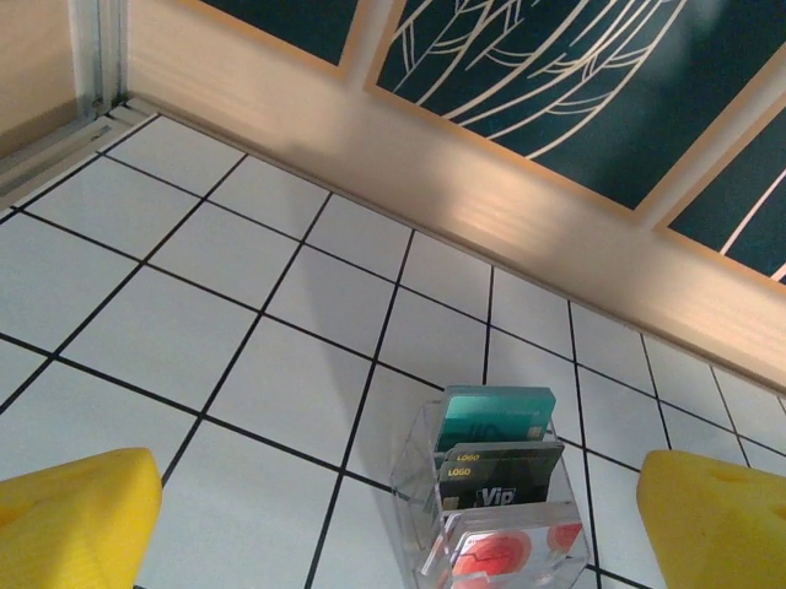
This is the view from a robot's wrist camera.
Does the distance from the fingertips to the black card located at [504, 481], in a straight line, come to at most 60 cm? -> Yes
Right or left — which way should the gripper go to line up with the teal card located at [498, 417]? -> right
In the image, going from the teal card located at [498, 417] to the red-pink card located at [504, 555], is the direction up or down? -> down
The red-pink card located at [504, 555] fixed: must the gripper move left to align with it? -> No
